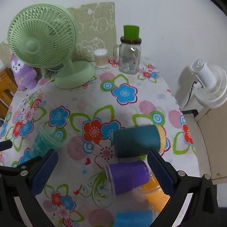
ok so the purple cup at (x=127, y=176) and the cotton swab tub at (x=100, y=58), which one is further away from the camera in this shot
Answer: The cotton swab tub.
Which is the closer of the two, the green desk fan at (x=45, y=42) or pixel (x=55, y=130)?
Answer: The green desk fan at (x=45, y=42).
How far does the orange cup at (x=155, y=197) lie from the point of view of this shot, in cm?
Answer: 14.8 cm.
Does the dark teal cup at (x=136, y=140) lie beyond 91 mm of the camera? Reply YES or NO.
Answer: YES.
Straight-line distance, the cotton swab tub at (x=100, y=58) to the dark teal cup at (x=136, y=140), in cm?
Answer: 33.8 cm.
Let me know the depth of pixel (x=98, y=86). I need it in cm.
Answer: 36.5 cm.
